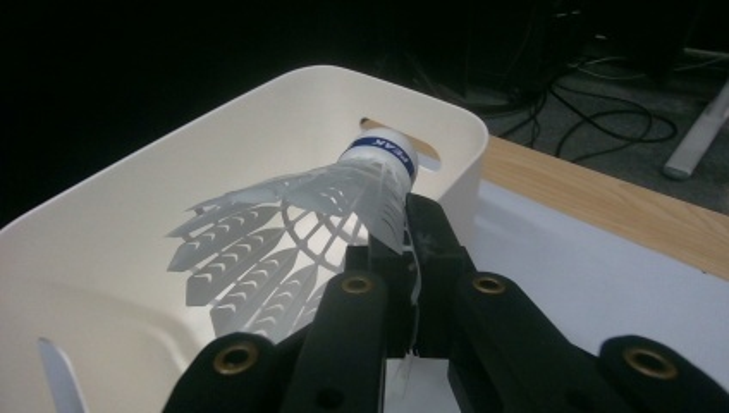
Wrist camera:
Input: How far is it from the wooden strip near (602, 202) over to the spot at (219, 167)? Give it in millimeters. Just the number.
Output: 365
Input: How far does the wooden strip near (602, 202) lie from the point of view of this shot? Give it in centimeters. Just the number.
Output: 37.5
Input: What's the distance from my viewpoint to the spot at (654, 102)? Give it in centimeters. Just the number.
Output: 141.3
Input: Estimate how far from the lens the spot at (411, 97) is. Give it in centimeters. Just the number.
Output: 25.6
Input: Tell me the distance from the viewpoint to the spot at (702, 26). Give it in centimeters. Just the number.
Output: 144.3
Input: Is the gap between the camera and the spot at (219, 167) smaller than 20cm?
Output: No
